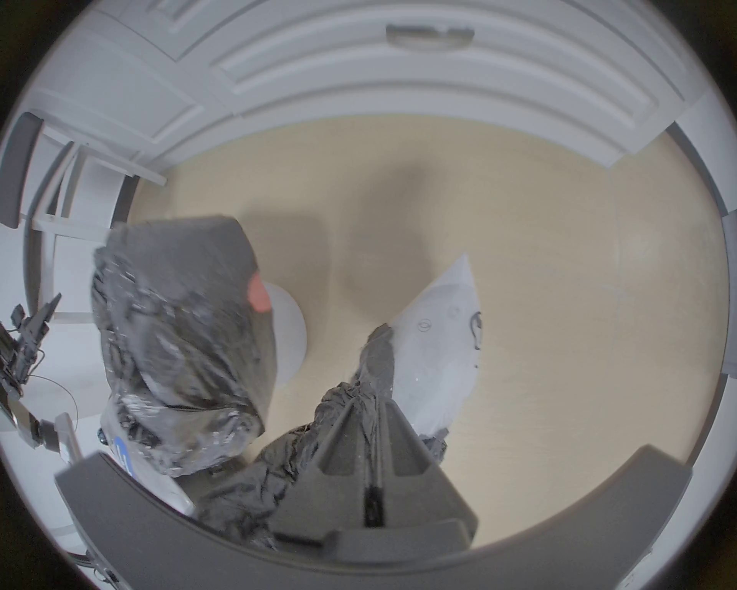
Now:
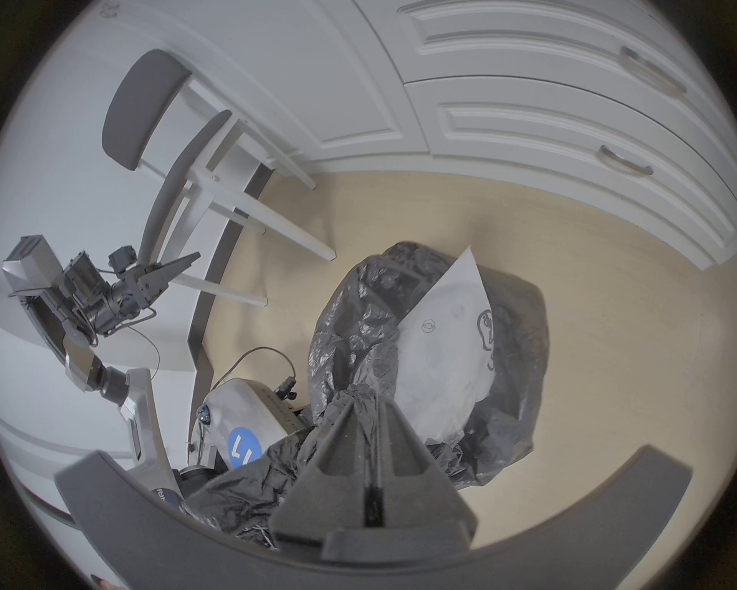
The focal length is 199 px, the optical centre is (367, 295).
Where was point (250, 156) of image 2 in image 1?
[111, 170]
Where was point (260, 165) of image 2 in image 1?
[124, 175]
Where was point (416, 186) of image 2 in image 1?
[237, 152]
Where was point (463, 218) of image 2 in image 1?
[274, 170]
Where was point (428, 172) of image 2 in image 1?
[248, 134]
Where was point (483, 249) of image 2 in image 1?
[291, 196]
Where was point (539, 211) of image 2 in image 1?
[354, 135]
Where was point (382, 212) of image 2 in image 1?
[210, 190]
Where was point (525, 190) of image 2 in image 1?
[339, 119]
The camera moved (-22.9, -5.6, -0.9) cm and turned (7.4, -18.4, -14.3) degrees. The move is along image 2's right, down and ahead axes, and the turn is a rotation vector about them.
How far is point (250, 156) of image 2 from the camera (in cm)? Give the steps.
Match in image 1: (111, 170)
Lens distortion: too large to triangulate
Depth: about 85.9 cm
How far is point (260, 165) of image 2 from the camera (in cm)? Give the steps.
Match in image 1: (124, 175)
Lens distortion: too large to triangulate
Depth: about 92.5 cm
